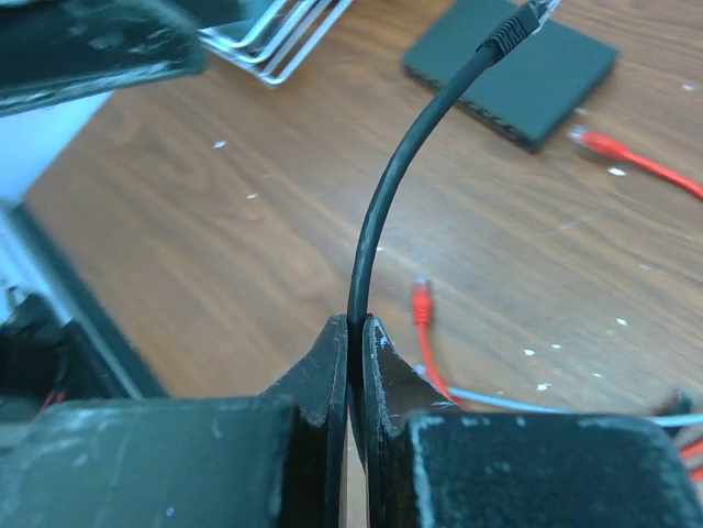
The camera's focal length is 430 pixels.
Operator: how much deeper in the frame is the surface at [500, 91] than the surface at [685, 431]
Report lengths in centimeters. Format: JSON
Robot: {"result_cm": 9.0}
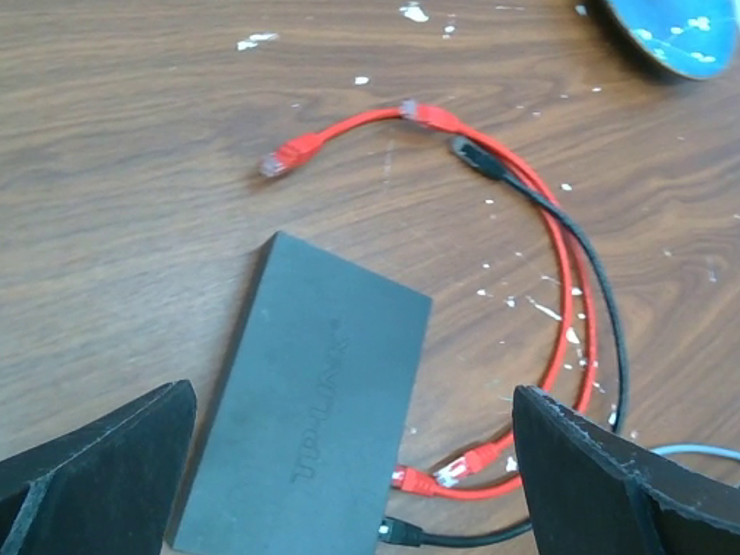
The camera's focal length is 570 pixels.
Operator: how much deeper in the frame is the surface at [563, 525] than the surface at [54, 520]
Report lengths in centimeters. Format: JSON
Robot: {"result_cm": 2.2}
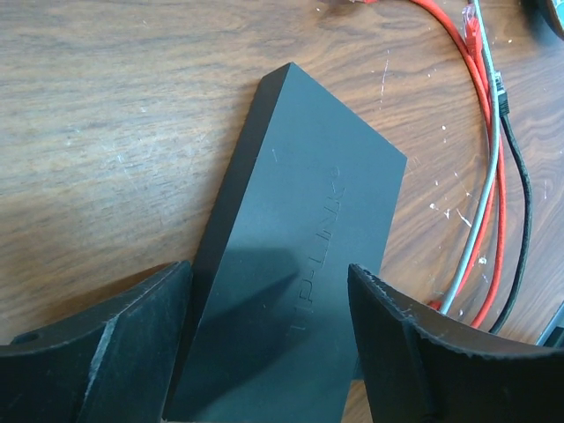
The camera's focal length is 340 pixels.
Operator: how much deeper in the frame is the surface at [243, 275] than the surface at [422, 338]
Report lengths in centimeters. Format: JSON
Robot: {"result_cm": 7.0}
